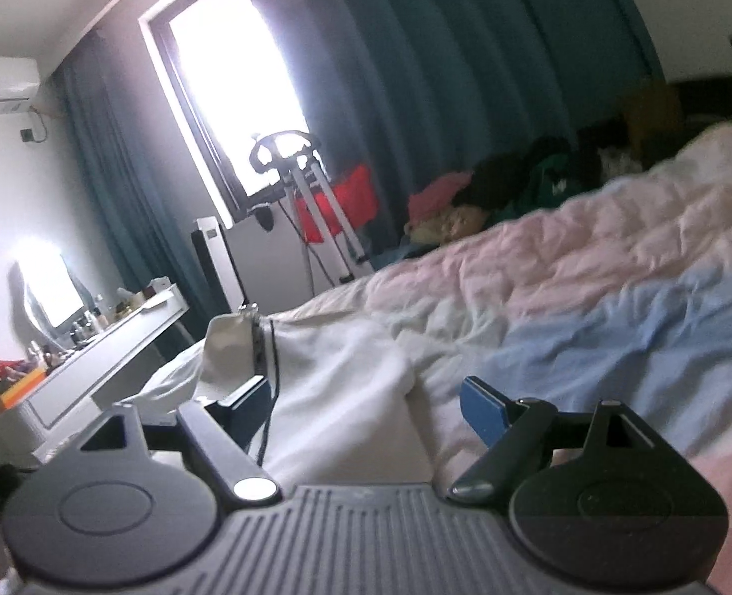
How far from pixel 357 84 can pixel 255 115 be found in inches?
23.05

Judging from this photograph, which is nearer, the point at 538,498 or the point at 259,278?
the point at 538,498

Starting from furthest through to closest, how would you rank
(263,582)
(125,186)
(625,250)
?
(125,186), (625,250), (263,582)

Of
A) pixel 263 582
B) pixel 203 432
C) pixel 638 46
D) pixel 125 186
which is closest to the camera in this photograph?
pixel 263 582

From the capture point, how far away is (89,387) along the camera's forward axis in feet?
3.690

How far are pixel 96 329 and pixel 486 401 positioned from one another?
196.9 cm

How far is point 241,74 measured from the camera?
1.569 m

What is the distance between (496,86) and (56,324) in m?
2.342

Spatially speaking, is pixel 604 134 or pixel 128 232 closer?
pixel 604 134

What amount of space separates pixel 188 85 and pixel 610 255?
6.761 ft

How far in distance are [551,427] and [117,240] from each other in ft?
7.674

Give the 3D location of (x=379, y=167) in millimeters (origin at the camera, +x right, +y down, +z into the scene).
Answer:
(54, -544, 1498)

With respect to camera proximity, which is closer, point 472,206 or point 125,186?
point 472,206

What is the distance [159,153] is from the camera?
1.713 meters

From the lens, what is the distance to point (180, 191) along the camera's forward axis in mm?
1799

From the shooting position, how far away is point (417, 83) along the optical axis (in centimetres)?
134.4

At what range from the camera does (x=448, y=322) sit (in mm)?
447

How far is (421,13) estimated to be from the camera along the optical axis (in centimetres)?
122.0

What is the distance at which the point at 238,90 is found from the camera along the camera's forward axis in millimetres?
1609

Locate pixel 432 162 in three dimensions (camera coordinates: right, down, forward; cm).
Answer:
(27.8, -56.3, 147.5)

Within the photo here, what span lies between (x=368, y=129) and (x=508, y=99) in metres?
0.609

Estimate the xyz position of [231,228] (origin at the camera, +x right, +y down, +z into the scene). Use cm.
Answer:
(-71.3, -36.7, 187.1)
